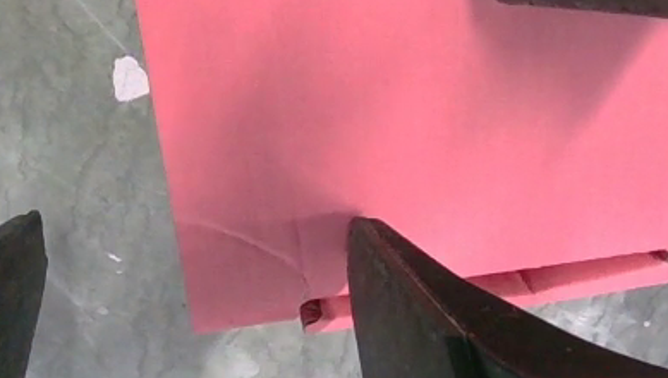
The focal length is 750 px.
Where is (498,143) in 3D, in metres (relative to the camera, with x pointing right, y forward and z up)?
(0.031, 0.149, 0.009)

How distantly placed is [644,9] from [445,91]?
0.179 feet

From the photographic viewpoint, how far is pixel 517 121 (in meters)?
0.148

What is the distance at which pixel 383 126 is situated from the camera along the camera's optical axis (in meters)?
0.143

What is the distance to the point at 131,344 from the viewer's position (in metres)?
0.185

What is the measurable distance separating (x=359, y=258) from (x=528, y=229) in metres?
0.041

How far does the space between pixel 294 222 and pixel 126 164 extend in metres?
0.044

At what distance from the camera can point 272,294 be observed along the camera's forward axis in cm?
15.5

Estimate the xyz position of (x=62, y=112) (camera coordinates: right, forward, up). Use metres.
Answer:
(-0.059, 0.156, 0.017)

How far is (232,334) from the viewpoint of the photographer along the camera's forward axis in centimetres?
18.9

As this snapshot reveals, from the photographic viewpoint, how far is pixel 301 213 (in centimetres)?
14.8

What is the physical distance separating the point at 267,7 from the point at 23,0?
0.182ft

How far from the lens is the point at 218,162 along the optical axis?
14.0 cm

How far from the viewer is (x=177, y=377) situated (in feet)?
0.627

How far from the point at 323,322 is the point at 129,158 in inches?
2.20

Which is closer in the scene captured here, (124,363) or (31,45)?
(31,45)

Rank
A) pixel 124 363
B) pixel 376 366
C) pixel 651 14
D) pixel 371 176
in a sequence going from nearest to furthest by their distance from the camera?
pixel 651 14
pixel 376 366
pixel 371 176
pixel 124 363

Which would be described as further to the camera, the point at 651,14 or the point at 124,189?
the point at 124,189

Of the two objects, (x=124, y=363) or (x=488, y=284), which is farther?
(x=124, y=363)

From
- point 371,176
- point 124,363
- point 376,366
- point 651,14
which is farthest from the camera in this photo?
point 124,363

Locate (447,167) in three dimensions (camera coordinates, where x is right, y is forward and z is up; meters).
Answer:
(0.021, 0.149, 0.004)

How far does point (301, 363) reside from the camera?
7.73 inches

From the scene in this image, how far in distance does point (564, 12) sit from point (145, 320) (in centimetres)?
11.7
